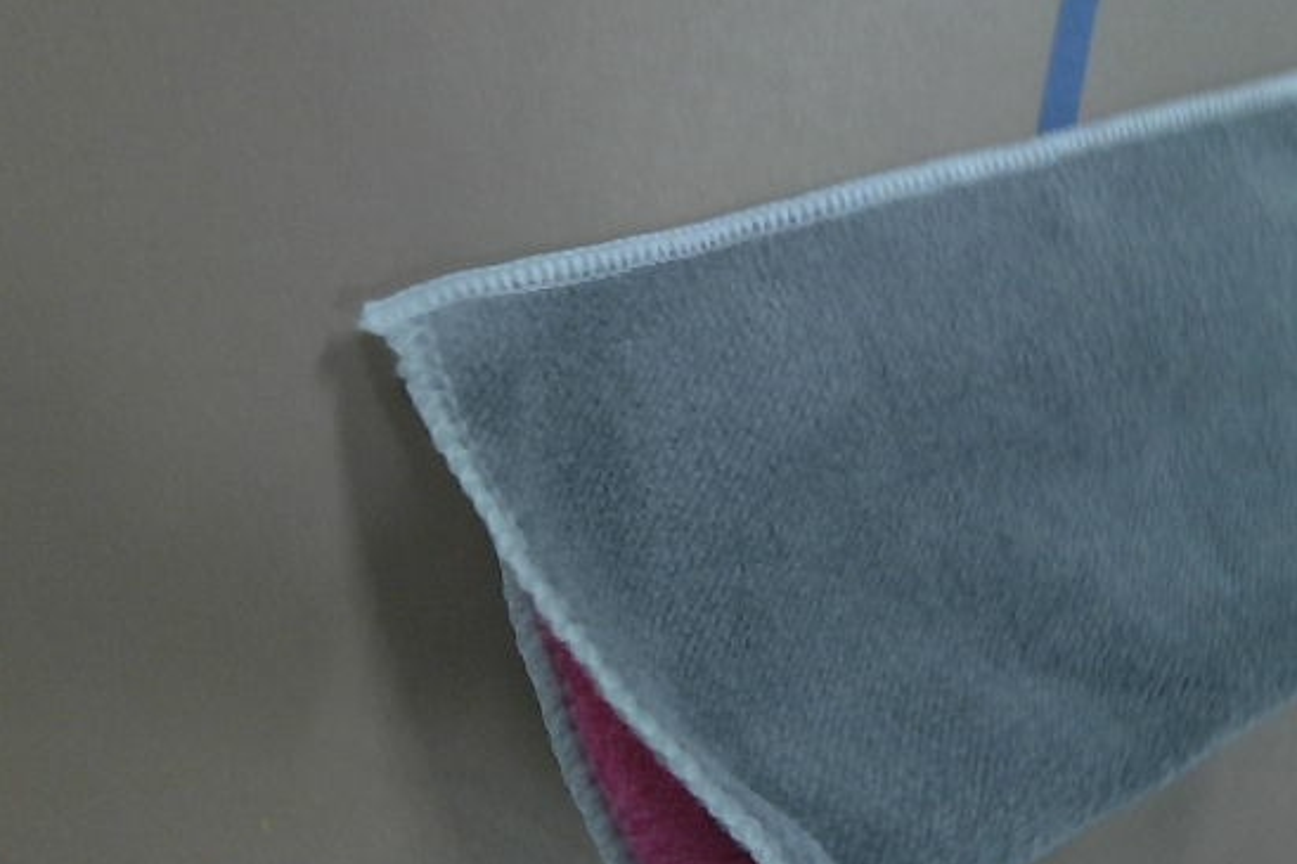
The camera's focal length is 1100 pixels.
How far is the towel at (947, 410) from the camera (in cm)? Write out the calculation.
Actual size ≈ 13.6 cm
Edge pixels: (845, 182), (1123, 805)
Size in pixels = √((1123 − 845)² + (805 − 182)²) = 682 px
Distance = focal length × actual size / size in pixels = 1100 × 13.6 / 682 = 21.9 cm
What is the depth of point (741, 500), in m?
0.201
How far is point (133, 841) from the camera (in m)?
0.158
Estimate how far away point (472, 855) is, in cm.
17.7
